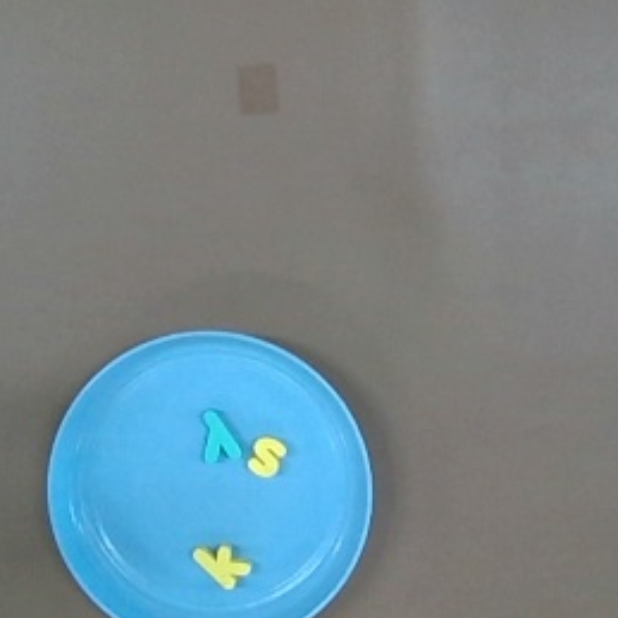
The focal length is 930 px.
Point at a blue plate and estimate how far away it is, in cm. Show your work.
Location: (103, 545)
Endpoints: (94, 375), (325, 606)
Size in pixels = √((325 − 94)² + (606 − 375)²) = 327 px
Real size ≈ 19.9 cm
Depth = focal length × real size / size in pixels = 930 × 19.9 / 327 = 56.6 cm
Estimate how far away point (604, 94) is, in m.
0.561
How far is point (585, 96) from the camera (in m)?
0.562
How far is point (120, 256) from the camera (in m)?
0.573
